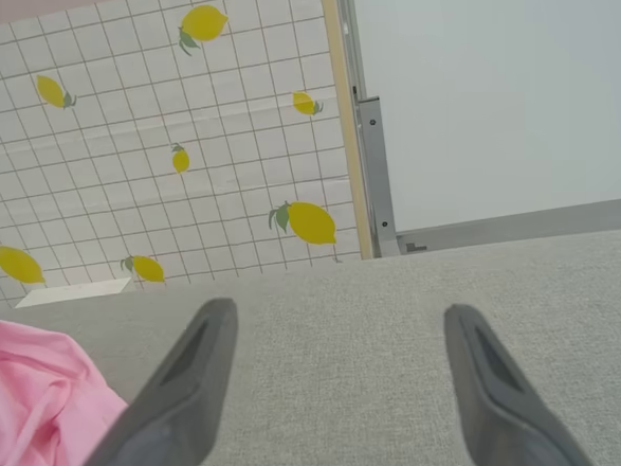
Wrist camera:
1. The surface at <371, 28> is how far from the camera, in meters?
0.95 m
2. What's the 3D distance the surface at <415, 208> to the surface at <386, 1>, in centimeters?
39 cm
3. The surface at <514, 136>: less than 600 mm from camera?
no
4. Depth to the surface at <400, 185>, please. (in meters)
1.07 m
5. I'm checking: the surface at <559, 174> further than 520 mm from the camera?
yes
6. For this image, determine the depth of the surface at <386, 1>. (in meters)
0.93 m
